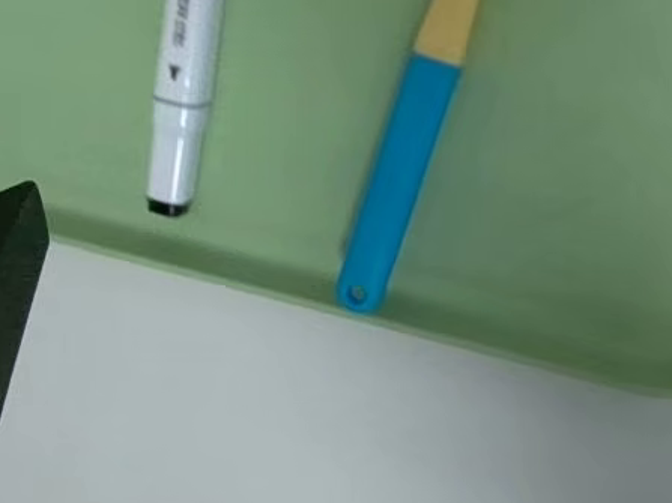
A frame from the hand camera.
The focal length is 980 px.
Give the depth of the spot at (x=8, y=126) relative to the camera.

The spot at (x=8, y=126) sits 13.1 inches from the camera.

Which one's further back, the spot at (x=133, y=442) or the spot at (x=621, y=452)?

Comparing the spot at (x=621, y=452) and the spot at (x=133, y=442), the more distant object is the spot at (x=133, y=442).

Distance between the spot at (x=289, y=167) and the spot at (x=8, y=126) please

The estimated distance from the spot at (x=8, y=126) to the spot at (x=289, y=167) is 4.1 inches.

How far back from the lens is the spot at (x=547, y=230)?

In camera coordinates, the spot at (x=547, y=230) has a depth of 11.1 inches.

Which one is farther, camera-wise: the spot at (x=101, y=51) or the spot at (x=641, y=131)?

Of the spot at (x=101, y=51) and the spot at (x=641, y=131), the one sitting further away is the spot at (x=101, y=51).

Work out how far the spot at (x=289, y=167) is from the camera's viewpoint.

The distance from the camera to the spot at (x=289, y=167) is 11.9 inches.

